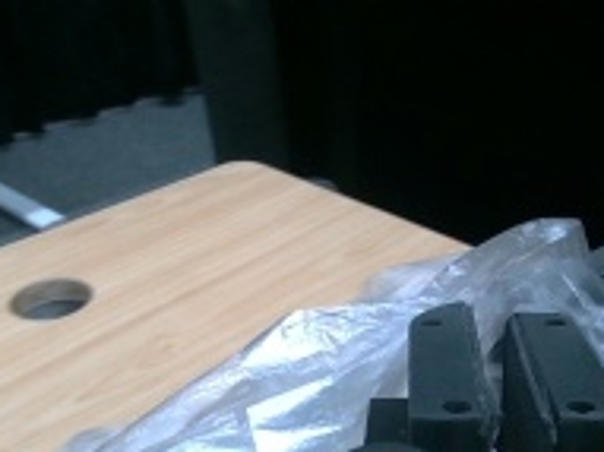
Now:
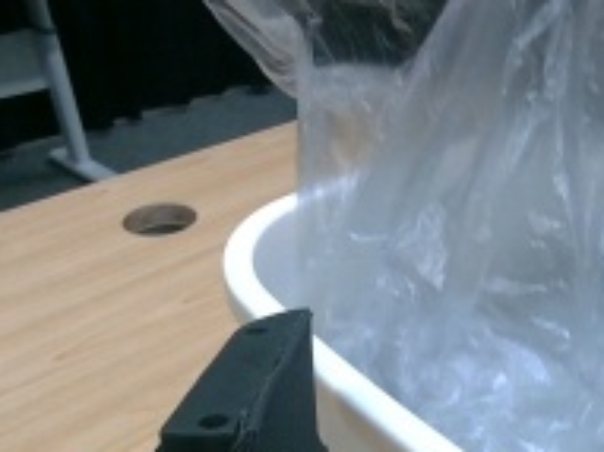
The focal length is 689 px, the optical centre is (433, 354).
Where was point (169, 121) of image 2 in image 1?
[75, 134]
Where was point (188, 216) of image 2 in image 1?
[83, 292]
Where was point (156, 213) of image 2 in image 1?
[48, 290]
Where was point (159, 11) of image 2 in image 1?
[60, 18]
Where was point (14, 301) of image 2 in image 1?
out of view
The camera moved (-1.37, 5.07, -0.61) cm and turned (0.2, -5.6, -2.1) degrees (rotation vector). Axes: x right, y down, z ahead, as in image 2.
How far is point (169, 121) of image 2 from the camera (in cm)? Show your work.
Same point in image 1: (75, 134)
Lens distortion: small
With the camera's turn undone = (75, 134) rotated by (-0.2, 5.6, 2.1) degrees = (165, 135)
Disparity in y = 135 − 121 = 14 px
Pixels from centre = 135 − 354 = -219 px
Depth = (focal length × move down − pixels from centre × move ahead) / disparity = (689 × 5.07 − (-219) × (-0.61)) / 14 = (3493.23 − 133.59) / 14 = 3359.64 / 14 = 240.0 cm
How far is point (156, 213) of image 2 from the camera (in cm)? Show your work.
Same point in image 1: (48, 290)
Lens distortion: small
With the camera's turn undone = (48, 290) rotated by (-0.2, 5.6, 2.1) degrees = (135, 283)
Disparity in y = 283 − 213 = 70 px
Pixels from centre = 283 − 354 = -71 px
Depth = (focal length × move down − pixels from centre × move ahead) / disparity = (689 × 5.07 − (-71) × (-0.61)) / 70 = (3493.23 − 43.31) / 70 = 3449.92 / 70 = 49.3 cm
